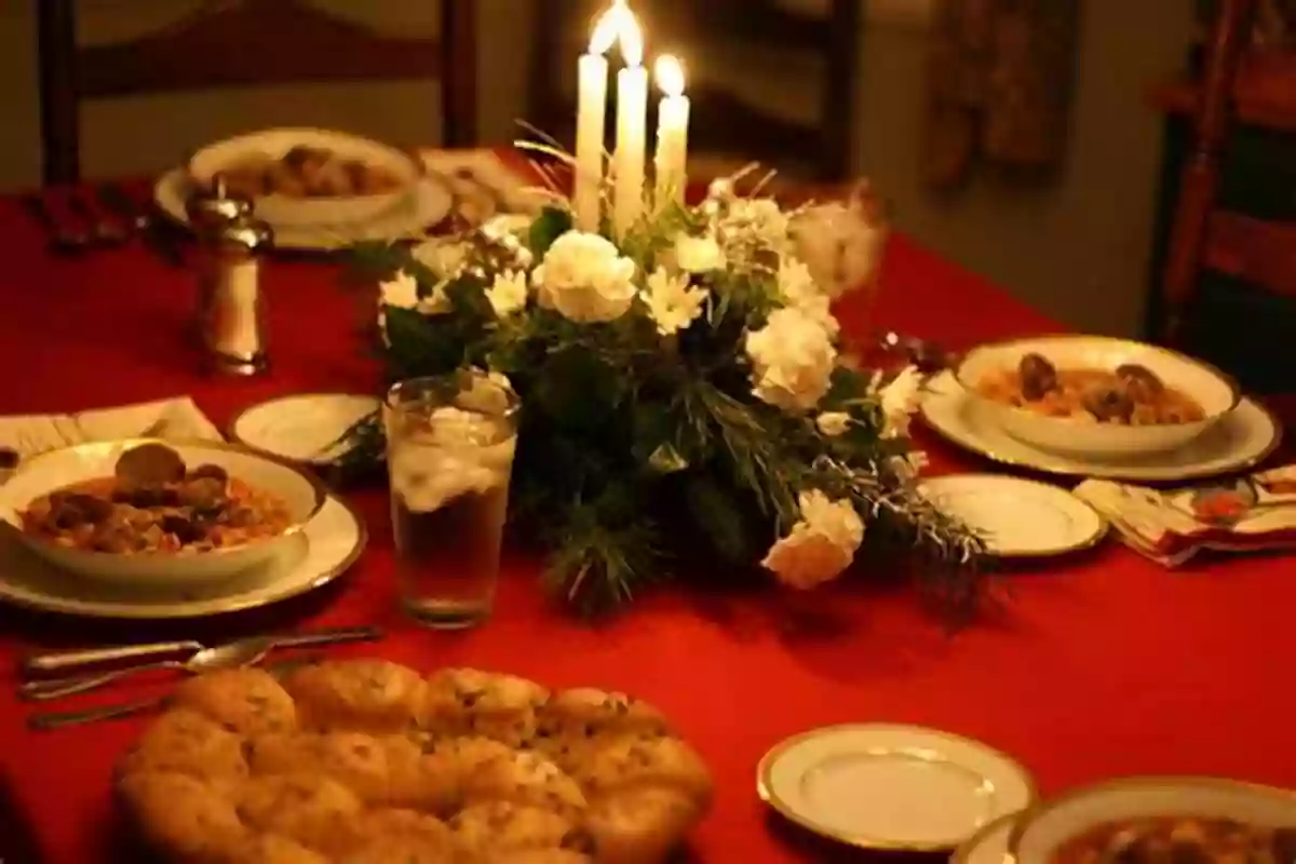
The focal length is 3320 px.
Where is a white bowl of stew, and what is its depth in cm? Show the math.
Pixel: (1095, 395)
Edge pixels: (958, 380), (1236, 406)
Size in the image = √((1236 - 958)² + (406 - 380)²) = 279 px
True size ≈ 21.1 cm
Distance = focal length × true size / size in the image = 3320 × 21.1 / 279 = 251.1 cm
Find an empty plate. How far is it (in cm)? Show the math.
Pixel: (892, 785)
Edge pixels: (757, 778), (1035, 793)
Size in the image = √((1035 - 757)² + (793 - 778)²) = 278 px
True size ≈ 16.4 cm
Distance = focal length × true size / size in the image = 3320 × 16.4 / 278 = 195.9 cm
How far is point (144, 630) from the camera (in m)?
2.124
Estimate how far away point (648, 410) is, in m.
2.219
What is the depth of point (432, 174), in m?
3.090
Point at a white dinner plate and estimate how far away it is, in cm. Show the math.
Pixel: (1152, 468)
Edge pixels: (927, 423), (1266, 455)
Size in the image = √((1266 - 927)² + (455 - 423)²) = 341 px
True size ≈ 25.6 cm
Distance = focal length × true size / size in the image = 3320 × 25.6 / 341 = 249.2 cm
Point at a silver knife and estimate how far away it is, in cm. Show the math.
Pixel: (180, 648)
Edge pixels: (22, 663), (380, 630)
Size in the image = √((380 - 22)² + (663 - 630)²) = 360 px
True size ≈ 22.4 cm
Distance = focal length × true size / size in the image = 3320 × 22.4 / 360 = 206.6 cm
